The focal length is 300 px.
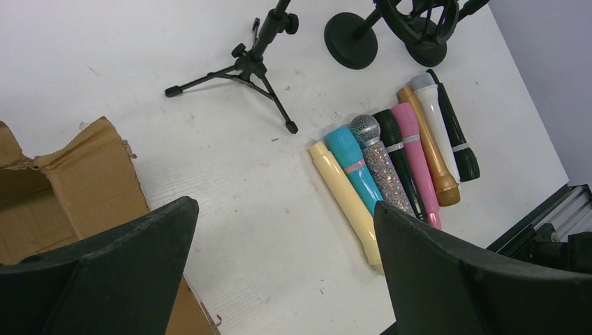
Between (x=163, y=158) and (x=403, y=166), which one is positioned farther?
(x=403, y=166)

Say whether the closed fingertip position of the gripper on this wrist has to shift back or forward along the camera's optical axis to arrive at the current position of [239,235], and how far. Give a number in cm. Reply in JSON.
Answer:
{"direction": "forward", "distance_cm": 27.1}

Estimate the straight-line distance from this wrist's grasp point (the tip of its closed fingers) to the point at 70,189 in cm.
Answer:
19.1

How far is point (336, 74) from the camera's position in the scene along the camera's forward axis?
0.54m

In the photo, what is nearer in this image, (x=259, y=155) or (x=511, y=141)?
(x=259, y=155)

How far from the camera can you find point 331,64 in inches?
21.19

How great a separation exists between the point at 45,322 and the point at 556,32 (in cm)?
100.3

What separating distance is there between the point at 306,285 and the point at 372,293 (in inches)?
4.68

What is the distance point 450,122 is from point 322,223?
0.33m

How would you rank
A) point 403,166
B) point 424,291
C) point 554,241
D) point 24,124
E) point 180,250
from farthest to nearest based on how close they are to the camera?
point 554,241, point 403,166, point 24,124, point 180,250, point 424,291

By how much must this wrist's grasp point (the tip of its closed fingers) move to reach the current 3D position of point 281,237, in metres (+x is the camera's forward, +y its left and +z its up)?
(0.293, 0.013, -0.080)

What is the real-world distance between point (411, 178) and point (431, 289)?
1.538 feet

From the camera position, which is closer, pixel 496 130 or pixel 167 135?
pixel 167 135

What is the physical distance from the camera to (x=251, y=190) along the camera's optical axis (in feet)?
1.44

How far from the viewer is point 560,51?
2.345 ft

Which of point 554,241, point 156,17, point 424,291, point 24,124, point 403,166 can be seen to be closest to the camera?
point 424,291

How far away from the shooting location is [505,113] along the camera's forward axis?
2.334 feet

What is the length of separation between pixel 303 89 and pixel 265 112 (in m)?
0.08

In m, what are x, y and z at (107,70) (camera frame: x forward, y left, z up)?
(0.393, 0.245, 0.132)

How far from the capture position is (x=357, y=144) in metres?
0.48

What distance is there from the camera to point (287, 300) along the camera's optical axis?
0.43 meters

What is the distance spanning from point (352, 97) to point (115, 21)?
381mm

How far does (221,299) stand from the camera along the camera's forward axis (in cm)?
39.5

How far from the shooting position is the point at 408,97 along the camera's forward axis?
56.5 cm

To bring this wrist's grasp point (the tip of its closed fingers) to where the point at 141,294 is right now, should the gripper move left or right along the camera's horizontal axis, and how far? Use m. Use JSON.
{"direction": "left", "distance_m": 0.045}

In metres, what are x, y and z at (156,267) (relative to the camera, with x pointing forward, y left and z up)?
(0.107, 0.049, -0.034)

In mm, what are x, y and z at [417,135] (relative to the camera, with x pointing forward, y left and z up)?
(533, -217, 64)
